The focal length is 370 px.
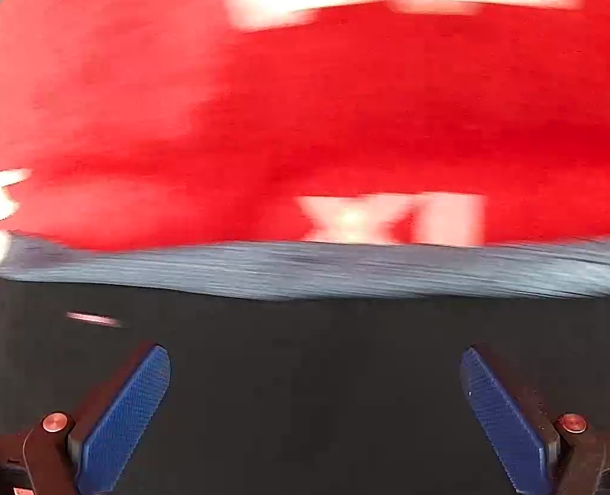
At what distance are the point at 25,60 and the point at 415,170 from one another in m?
0.257

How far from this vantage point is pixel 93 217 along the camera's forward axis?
0.264 m

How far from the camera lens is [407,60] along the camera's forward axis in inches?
5.58

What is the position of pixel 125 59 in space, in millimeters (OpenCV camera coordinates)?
(-97, -100, 160)

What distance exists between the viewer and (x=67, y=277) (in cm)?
23.1

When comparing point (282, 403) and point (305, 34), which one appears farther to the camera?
point (282, 403)

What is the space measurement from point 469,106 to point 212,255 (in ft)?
0.535

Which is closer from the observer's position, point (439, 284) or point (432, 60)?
point (432, 60)

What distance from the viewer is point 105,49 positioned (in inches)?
6.13

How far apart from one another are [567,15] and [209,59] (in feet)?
0.540

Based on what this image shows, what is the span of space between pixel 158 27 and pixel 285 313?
16.4 cm

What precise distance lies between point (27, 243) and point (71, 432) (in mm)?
274

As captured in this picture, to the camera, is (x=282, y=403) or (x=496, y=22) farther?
(x=282, y=403)

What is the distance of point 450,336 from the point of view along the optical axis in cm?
17.0

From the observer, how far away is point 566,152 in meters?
0.171

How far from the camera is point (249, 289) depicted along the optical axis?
0.683 ft

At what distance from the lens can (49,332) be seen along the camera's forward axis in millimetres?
215

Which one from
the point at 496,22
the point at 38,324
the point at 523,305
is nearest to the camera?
the point at 496,22

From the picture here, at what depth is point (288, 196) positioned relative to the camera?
9.58 inches

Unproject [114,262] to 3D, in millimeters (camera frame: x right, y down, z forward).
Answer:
(-126, 11, 220)

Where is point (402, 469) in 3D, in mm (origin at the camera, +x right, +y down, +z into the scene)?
(45, 105, 147)

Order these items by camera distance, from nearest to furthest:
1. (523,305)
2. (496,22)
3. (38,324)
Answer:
1. (496,22)
2. (523,305)
3. (38,324)

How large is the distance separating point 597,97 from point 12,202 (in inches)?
19.05
